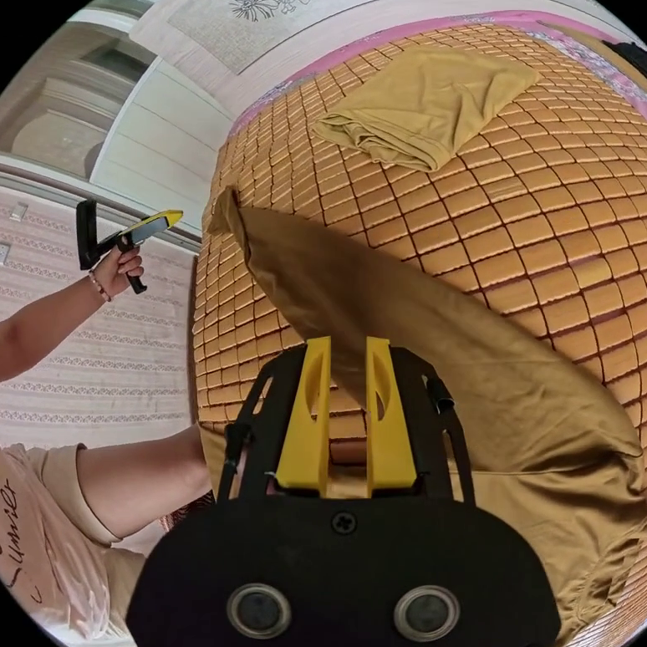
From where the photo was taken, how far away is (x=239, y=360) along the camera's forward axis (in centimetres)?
29.9

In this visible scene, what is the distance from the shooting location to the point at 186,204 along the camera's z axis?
114.8 cm

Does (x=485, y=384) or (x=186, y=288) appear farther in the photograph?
(x=186, y=288)

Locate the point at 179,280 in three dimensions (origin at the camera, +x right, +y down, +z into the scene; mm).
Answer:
(-965, -296, 1405)

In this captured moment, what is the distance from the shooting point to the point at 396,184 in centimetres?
21.9

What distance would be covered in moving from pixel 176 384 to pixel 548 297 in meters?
1.560

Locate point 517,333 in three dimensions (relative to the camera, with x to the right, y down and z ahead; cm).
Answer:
(14.3, 0.5, 13.7)

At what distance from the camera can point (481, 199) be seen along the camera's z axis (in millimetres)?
166

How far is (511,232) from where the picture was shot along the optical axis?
0.148 metres

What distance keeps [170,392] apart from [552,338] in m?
1.546

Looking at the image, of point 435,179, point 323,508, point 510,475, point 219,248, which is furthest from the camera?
point 219,248

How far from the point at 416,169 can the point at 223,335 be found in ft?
1.061

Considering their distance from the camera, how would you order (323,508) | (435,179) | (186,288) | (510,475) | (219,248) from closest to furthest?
1. (323,508)
2. (510,475)
3. (435,179)
4. (219,248)
5. (186,288)

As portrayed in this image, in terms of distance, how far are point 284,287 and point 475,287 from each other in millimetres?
197

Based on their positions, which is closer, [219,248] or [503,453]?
[503,453]

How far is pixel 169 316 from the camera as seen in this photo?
4.254ft

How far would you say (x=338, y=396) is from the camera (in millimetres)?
212

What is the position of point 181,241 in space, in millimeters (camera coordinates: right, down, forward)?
(-971, -567, 1404)

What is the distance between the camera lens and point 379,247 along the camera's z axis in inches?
8.54

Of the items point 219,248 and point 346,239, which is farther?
point 219,248

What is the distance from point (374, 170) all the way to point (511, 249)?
17.4 centimetres

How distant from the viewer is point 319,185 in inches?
10.75

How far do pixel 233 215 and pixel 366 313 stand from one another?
0.305 meters
